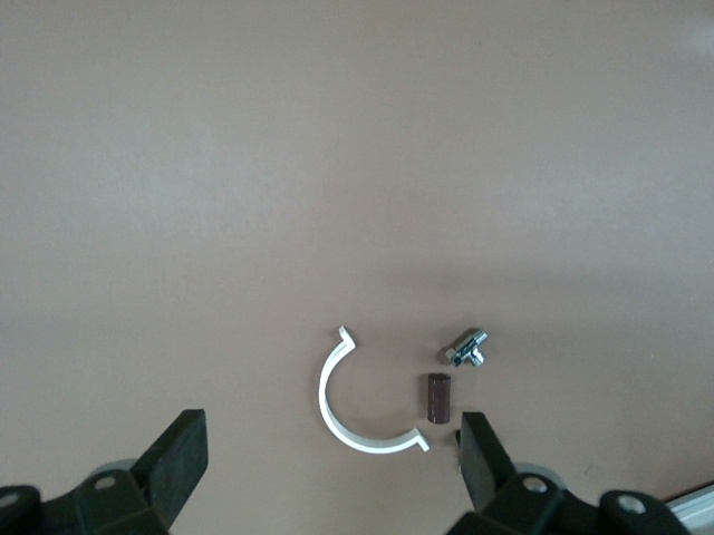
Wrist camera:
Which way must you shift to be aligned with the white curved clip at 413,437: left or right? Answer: Pretty sure it's right.
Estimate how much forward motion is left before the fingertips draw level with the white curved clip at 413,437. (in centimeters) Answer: About 40cm along the axis.
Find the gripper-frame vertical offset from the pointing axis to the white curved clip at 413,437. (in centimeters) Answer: Shift 19cm down.
